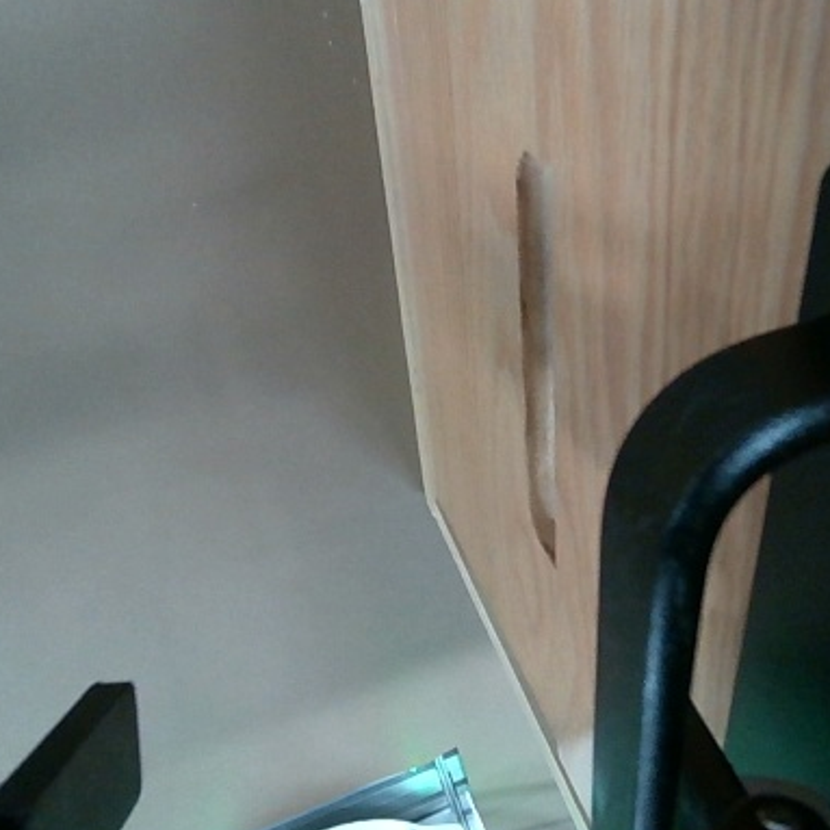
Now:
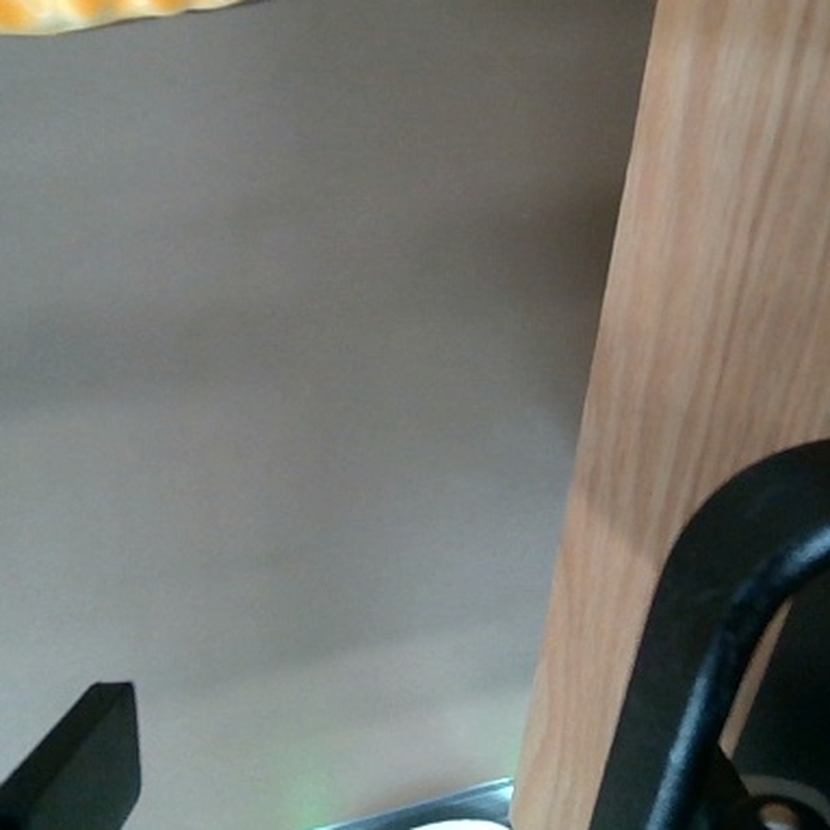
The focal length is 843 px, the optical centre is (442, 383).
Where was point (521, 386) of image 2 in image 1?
[258, 386]
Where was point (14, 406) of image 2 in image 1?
out of view
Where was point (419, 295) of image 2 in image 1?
[100, 310]
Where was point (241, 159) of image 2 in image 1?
out of view
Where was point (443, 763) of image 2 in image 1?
[318, 770]
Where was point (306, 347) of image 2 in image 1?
out of view
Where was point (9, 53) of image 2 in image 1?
out of view
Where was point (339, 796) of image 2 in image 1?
[214, 817]
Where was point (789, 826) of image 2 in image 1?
on the gripper
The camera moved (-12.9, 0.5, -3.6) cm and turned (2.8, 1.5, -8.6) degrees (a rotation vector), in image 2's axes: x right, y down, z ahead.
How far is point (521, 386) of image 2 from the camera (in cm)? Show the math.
Same point in image 1: (258, 386)
Lens distortion: small
With the camera's turn undone = (258, 386) rotated by (-2.8, -1.5, 8.6) degrees = (233, 398)
Parallax in x = 233 - 521 = -288 px
Pixels from centre = 233 - 442 = -209 px
Depth = (focal length * move right - pixels from centre * move ahead) / parallax = (843 * (-12.9) - (-209) * (-3.6)) / (-288) = (-10874.7 - 752.4) / (-288) = -11627.1 / (-288) = 40.4 cm
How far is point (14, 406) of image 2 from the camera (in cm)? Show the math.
Same point in image 1: out of view, so can't triangulate
Depth by eye ~ 34.3 cm
